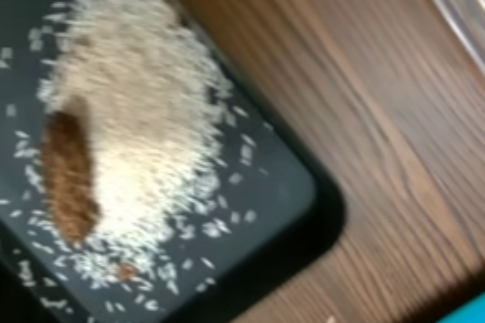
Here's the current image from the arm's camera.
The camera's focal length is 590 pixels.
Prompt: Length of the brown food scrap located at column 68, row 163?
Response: 6.8cm.

